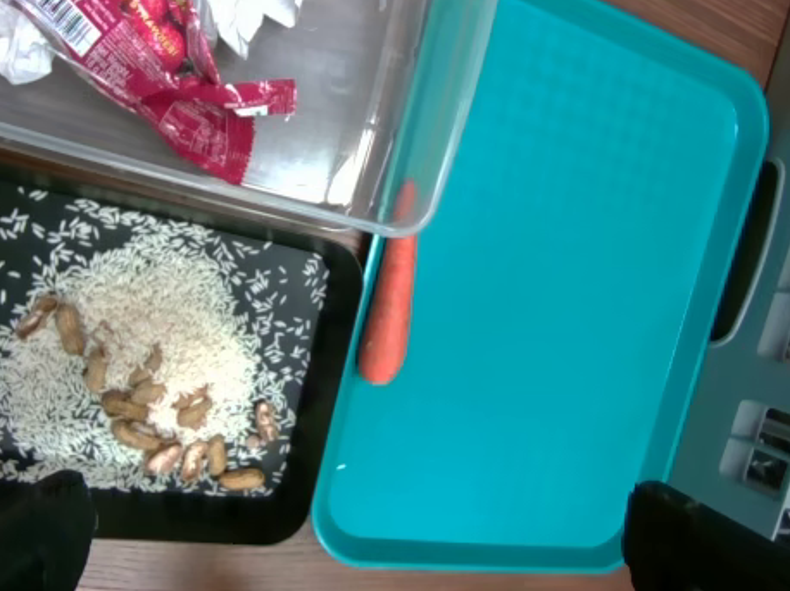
Input: Of the two objects the orange carrot near (390, 304) and the teal tray near (490, 455), which is at the smaller distance from the gripper's fingertips?
Output: the orange carrot
Input: Is the red wrapper near (130, 37) supposed to come closer to the camera or go farther from the camera to get to the teal tray near (490, 455)?
Output: farther
Input: Which way along the image's horizontal axis does the teal tray near (490, 455) need to go to meet the red wrapper near (130, 37)? Reply with left or right.
Output: left
Input: To head to the red wrapper near (130, 37), should the teal tray near (490, 455) move down or up in the image?
Output: up
